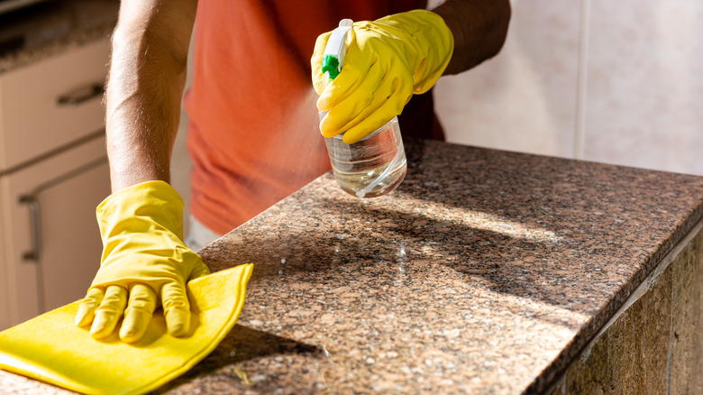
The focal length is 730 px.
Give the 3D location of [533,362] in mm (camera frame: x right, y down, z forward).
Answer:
(164, 149, 662)

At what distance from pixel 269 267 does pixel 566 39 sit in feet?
4.24

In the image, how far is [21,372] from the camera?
669 millimetres

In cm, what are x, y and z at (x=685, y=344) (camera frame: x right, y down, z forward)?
(47, 21, 103)

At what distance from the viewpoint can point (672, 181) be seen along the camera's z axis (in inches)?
42.6

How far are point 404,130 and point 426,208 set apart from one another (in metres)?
0.46

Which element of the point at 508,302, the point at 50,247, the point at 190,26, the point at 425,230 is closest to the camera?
the point at 508,302

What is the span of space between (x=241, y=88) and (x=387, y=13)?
1.01ft

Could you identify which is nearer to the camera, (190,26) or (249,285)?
(249,285)

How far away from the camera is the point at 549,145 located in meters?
1.99

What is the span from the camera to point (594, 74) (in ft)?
6.06

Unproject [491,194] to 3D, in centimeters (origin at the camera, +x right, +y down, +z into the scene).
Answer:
(20, 0, 104)

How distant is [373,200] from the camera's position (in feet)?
3.36

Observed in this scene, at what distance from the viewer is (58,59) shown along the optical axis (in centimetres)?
188

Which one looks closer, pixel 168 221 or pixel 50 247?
pixel 168 221

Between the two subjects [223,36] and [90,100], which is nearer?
[223,36]

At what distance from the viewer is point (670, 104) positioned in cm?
177

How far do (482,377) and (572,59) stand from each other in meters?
1.40

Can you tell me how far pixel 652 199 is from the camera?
101 centimetres

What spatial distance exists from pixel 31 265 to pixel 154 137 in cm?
109

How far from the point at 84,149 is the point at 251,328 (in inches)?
57.8

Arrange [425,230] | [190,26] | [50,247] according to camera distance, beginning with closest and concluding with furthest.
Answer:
1. [425,230]
2. [190,26]
3. [50,247]

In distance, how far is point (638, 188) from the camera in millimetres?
1053
